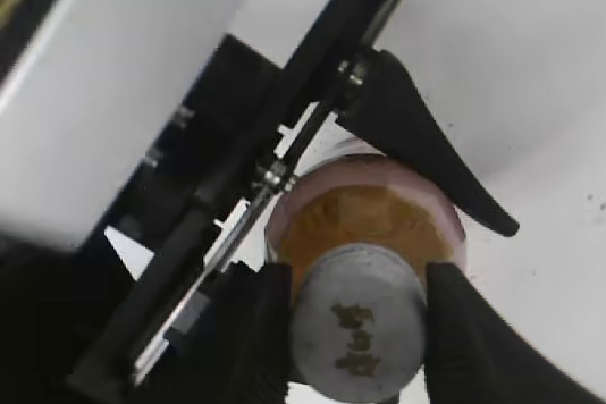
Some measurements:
The distance from the camera to the white-grey cap seen at <358, 323> is 4.2 in.
